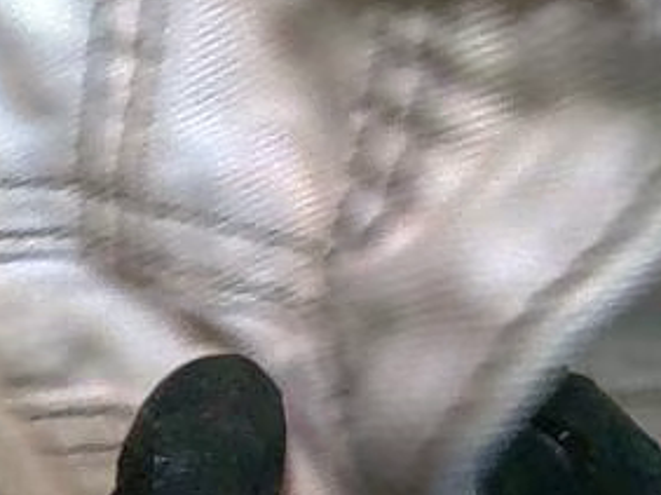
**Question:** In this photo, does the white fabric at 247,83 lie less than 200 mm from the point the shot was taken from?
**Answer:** yes

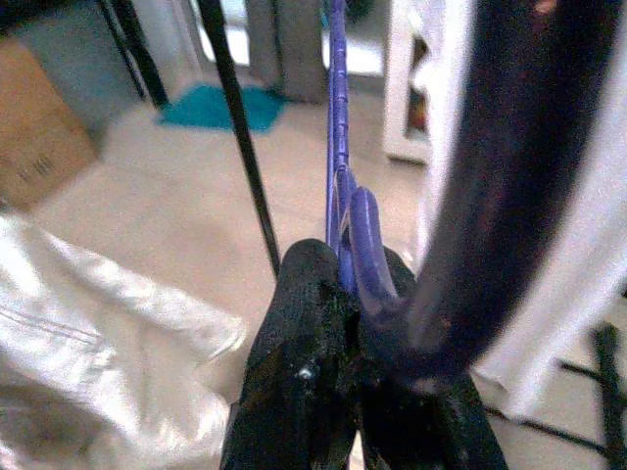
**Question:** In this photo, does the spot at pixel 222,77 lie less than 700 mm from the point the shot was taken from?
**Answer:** yes

